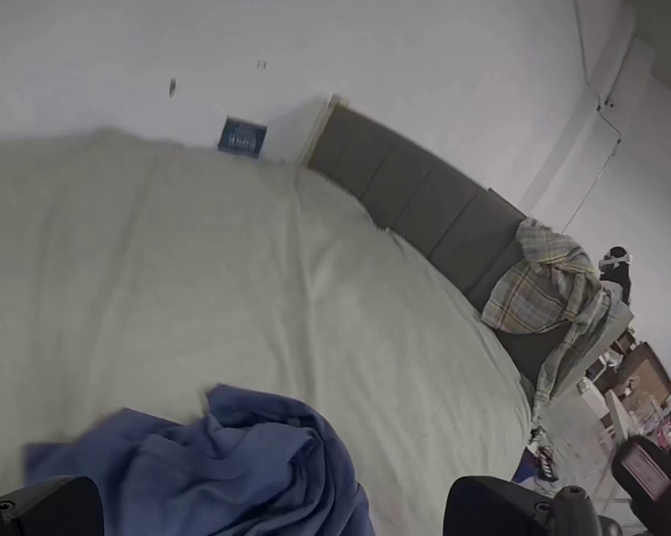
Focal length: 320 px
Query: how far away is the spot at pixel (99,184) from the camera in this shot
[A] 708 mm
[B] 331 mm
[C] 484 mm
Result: [C] 484 mm
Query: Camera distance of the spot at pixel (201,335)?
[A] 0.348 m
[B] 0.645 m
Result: [A] 0.348 m
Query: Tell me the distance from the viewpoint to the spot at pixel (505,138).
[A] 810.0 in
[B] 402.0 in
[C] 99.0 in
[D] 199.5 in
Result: [C] 99.0 in
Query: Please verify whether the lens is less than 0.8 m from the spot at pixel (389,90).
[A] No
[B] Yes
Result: [A] No
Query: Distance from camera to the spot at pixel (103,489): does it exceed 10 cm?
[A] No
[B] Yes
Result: [B] Yes
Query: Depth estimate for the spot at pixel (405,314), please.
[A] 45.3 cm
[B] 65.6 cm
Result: [B] 65.6 cm
